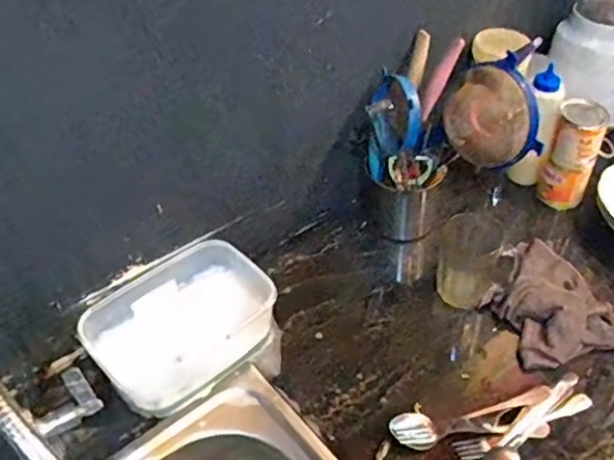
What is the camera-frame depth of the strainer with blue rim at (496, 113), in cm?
76.0
